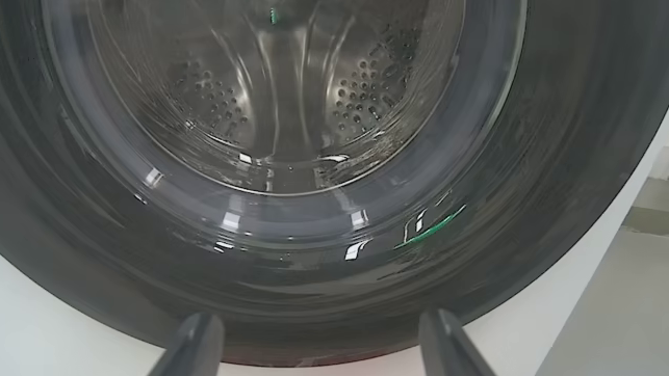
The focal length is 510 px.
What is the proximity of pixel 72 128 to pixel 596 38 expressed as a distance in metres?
0.348

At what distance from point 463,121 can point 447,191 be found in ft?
0.176

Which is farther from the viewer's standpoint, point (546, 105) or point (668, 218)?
point (668, 218)

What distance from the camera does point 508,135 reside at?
1.199 feet

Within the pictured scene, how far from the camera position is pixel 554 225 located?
1.223ft

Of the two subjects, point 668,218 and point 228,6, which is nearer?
point 228,6

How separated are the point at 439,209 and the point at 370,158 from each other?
7.2 centimetres

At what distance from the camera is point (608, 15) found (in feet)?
1.061

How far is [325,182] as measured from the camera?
433 millimetres

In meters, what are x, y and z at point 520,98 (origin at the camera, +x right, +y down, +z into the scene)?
(0.126, -0.059, 0.357)

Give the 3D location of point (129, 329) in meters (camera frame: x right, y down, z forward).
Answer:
(-0.162, 0.112, 0.385)

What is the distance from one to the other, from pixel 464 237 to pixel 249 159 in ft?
0.607

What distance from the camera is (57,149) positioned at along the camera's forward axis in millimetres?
343

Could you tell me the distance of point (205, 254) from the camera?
386 millimetres

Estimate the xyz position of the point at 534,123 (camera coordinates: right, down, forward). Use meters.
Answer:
(0.136, -0.042, 0.356)

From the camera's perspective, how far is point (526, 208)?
1.217ft

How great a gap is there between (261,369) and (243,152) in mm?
208

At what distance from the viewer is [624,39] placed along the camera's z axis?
0.326 metres

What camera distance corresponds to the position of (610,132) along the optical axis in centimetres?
34.8

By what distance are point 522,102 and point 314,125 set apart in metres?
0.157

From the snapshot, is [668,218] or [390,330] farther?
[668,218]
